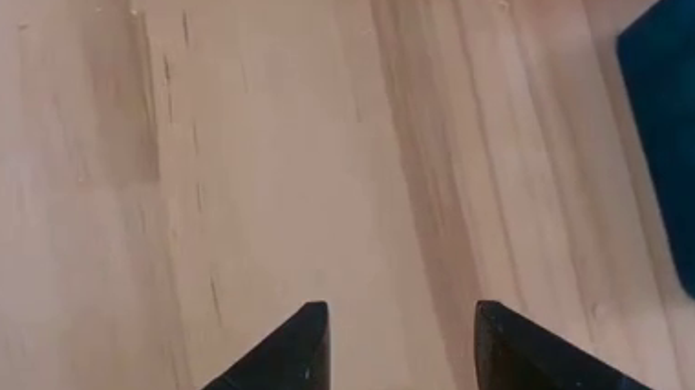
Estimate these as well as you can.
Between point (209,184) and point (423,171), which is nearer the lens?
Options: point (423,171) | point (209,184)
point (209,184)
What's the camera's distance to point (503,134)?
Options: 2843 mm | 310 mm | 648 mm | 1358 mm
310 mm
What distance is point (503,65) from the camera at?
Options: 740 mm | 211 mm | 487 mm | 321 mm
321 mm
